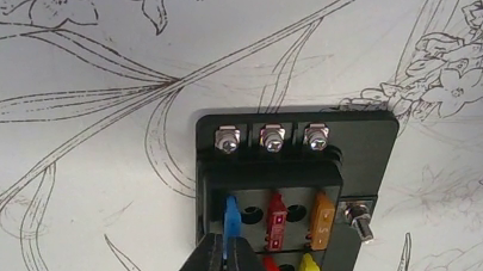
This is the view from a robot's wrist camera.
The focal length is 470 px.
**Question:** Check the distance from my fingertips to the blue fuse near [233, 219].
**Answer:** 11 millimetres

